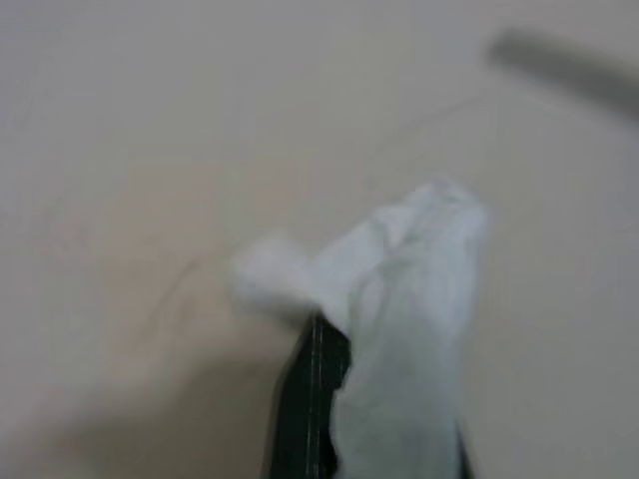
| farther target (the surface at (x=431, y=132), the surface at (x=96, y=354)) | The surface at (x=431, y=132). |
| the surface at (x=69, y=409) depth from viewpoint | 4.2 inches. |
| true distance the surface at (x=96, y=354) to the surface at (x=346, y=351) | 3.0 inches. |
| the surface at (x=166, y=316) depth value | 4.5 inches. |
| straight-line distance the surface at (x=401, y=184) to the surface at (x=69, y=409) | 4.2 inches. |
